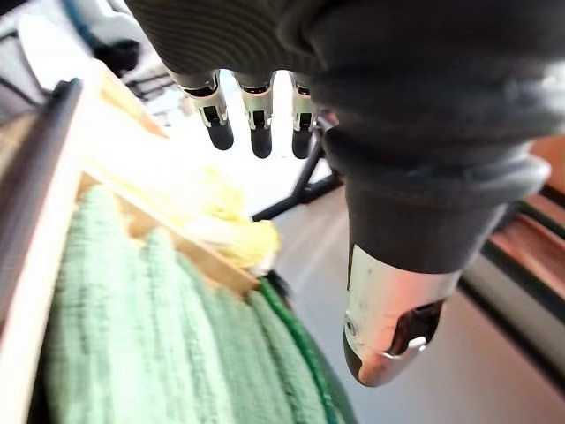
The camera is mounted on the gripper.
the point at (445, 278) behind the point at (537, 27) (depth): 3.3 cm.
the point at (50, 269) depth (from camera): 11.4 cm.
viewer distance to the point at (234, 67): 8.2 cm.
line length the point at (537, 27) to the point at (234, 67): 7.1 cm.
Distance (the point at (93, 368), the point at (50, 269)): 4.5 cm.
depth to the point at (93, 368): 11.0 cm.
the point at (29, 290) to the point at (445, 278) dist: 14.4 cm.
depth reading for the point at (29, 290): 10.1 cm.
